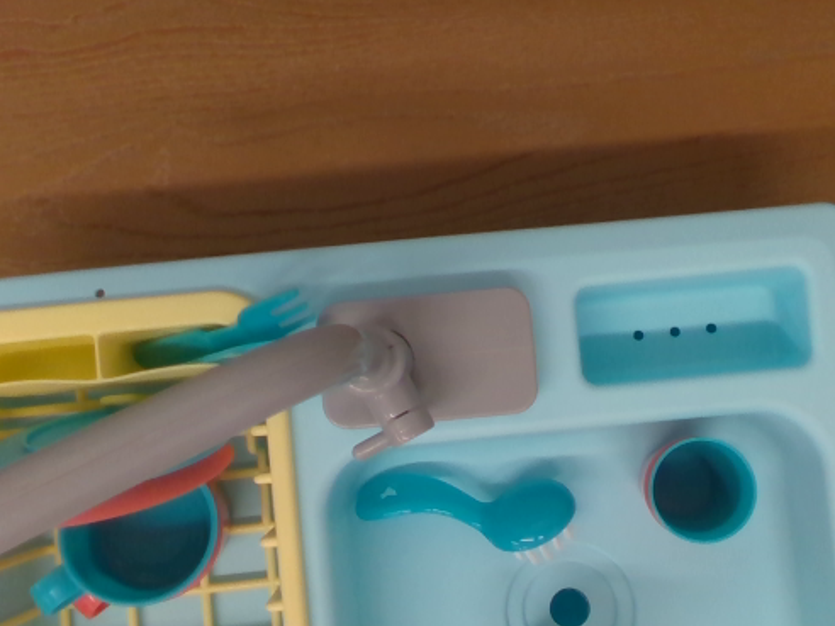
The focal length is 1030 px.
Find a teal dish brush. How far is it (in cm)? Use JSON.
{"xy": [526, 521], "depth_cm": 44.4}
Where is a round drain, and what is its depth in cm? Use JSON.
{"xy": [576, 594], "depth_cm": 47.3}
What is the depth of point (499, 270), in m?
0.417
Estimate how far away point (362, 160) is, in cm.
52.1
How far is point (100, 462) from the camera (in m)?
0.241
